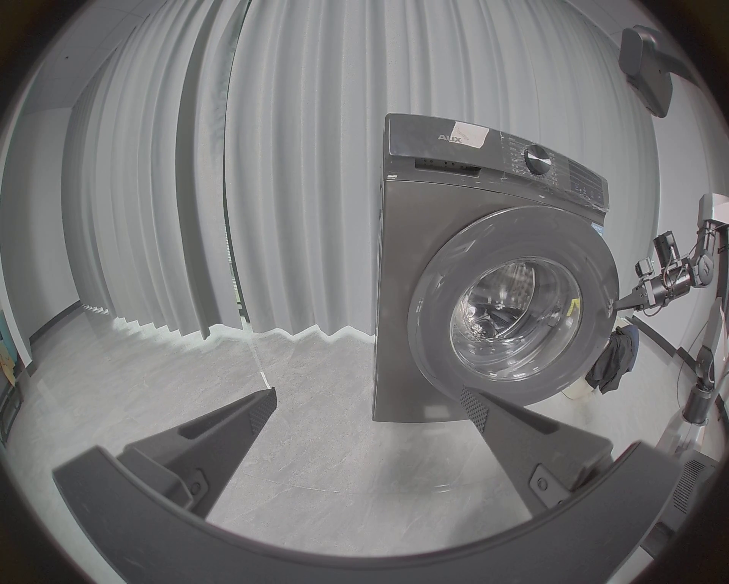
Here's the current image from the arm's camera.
Depth comparison between the spot at 436,249 and the spot at 286,316: which is farther? the spot at 286,316
Could you estimate how far the spot at 441,391 is from the camera? 49.2 cm
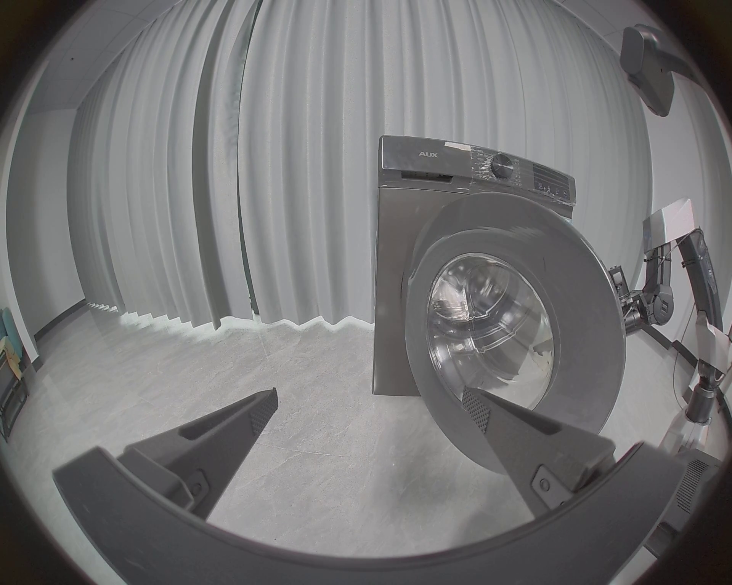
Depth comparison between the spot at 304,336 and the spot at 487,173: which is farther? the spot at 304,336
Could you estimate how far the spot at 392,464 is from the camera? 48.5 cm
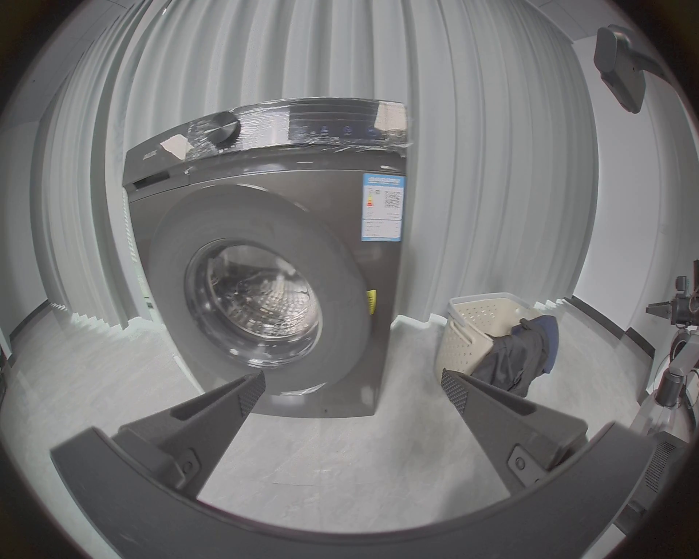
Depth comparison between the spot at 414,212 and the spot at 497,278: which is farther? the spot at 497,278
Could you estimate how far the spot at 399,429 is from the camera? 52.8 cm
